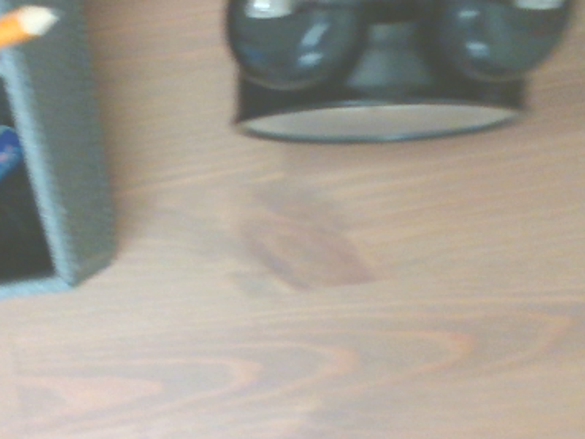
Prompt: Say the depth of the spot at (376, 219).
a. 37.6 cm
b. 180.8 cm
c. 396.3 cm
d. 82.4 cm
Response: a.

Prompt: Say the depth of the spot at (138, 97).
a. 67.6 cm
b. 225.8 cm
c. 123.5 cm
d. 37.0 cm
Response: d.

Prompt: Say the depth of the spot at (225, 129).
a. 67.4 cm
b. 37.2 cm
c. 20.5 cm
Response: b.

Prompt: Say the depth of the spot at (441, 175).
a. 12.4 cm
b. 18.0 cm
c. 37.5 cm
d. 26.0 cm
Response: c.

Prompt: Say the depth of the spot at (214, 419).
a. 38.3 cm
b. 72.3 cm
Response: a.

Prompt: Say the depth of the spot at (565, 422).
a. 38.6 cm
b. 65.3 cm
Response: a.

